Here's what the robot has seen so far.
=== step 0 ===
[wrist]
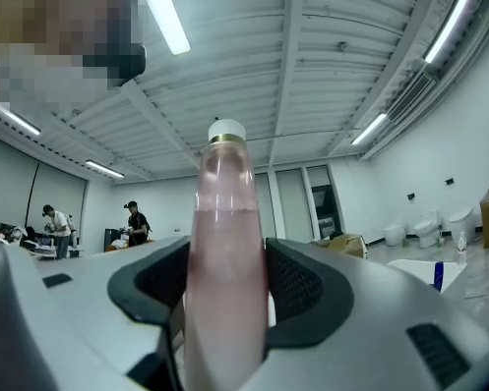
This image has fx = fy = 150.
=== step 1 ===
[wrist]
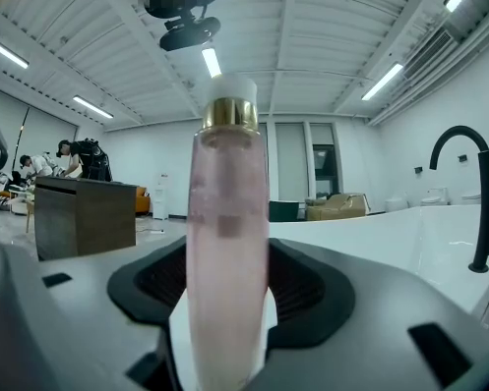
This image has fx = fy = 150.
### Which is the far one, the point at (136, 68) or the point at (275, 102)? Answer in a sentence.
Between the point at (136, 68) and the point at (275, 102), the more distant from the lens is the point at (275, 102).

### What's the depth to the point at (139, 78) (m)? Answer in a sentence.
Relative to the camera, the point at (139, 78) sits at a depth of 1.93 meters.

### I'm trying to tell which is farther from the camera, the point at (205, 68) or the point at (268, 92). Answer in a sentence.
Comparing the point at (205, 68) with the point at (268, 92), the object at greater depth is the point at (268, 92).

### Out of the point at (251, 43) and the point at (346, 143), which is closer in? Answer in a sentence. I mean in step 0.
Of the point at (251, 43) and the point at (346, 143), nearest the camera position is the point at (251, 43).

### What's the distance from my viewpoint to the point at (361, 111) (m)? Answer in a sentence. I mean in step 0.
The camera sees the point at (361, 111) at a depth of 2.10 meters.

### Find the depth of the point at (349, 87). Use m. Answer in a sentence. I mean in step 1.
The z-distance from the camera to the point at (349, 87) is 2.26 meters.

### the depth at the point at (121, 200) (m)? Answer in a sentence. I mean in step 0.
In camera coordinates, the point at (121, 200) has a depth of 4.38 meters.

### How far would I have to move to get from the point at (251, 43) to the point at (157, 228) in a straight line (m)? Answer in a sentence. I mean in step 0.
In the real scene, the point at (251, 43) and the point at (157, 228) are separated by 4.87 meters, point to point.

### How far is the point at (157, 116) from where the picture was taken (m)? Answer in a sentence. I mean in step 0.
Along the camera's viewing axis, the point at (157, 116) is 1.81 meters out.

